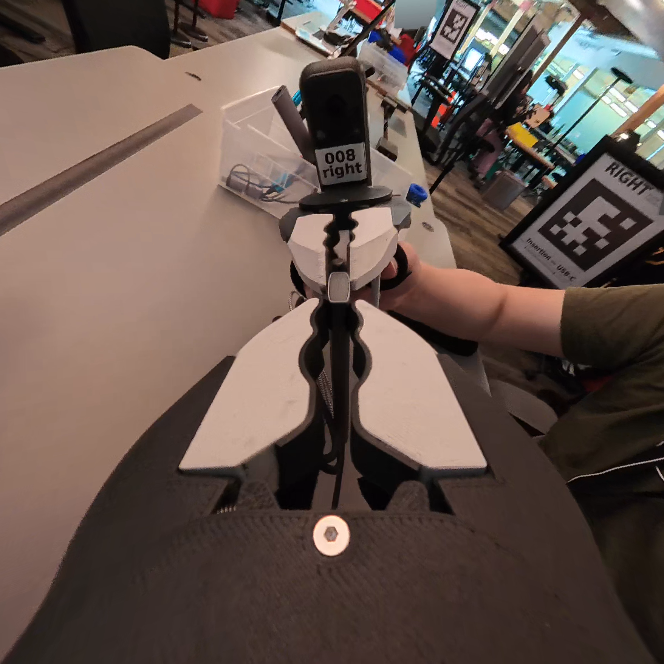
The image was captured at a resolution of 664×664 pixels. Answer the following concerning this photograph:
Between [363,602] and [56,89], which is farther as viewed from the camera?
[56,89]

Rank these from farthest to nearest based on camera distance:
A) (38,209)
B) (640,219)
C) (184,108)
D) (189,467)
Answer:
(640,219) > (184,108) > (38,209) > (189,467)

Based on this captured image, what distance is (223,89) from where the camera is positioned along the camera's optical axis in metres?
0.704

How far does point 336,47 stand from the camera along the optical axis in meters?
1.650

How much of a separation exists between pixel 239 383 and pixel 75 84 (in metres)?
0.608

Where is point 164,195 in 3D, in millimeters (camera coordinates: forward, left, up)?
(384, 209, 172)

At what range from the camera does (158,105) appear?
49.8cm

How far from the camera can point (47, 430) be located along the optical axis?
210mm

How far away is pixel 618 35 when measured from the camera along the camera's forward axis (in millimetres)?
4537

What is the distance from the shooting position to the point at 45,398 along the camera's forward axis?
0.219 meters

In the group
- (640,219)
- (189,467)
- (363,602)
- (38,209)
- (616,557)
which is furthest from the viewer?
(640,219)

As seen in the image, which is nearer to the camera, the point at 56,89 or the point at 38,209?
the point at 38,209

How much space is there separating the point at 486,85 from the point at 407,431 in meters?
1.990

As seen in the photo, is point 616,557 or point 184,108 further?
point 184,108

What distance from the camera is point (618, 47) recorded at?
464.6 centimetres

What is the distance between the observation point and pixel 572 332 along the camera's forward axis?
1.240ft

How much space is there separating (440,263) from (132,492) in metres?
0.654

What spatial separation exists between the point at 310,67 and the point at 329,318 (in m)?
0.183

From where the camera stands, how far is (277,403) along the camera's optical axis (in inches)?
3.13

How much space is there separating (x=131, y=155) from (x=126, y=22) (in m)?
0.634

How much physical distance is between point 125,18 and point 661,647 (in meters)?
1.369

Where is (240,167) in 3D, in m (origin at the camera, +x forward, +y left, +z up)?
(0.417, 0.124, 0.228)

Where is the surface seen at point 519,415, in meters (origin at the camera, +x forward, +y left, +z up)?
(0.634, -0.395, -0.174)
